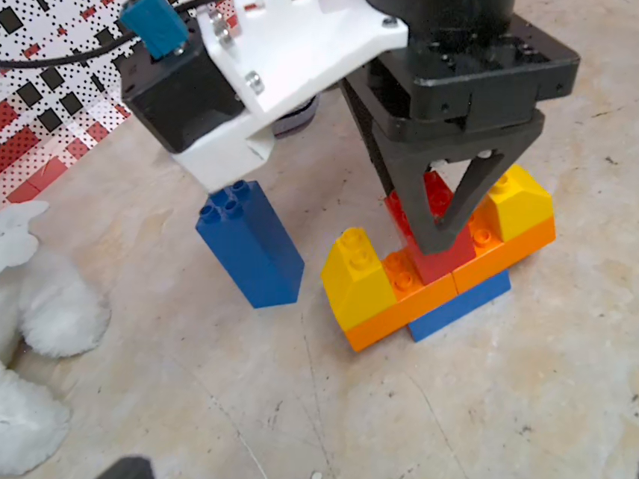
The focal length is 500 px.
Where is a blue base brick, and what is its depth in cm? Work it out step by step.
Location: (241, 228)
Edges: (223, 265), (284, 229)
Size in pixels = √((284 - 223)² + (265 - 229)²) = 71 px
True size ≈ 4.2 cm
Distance = focal length × true size / size in pixels = 500 × 4.2 / 71 = 29.6 cm
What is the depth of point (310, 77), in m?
0.171
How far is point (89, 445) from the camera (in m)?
0.301
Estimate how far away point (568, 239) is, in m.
0.308
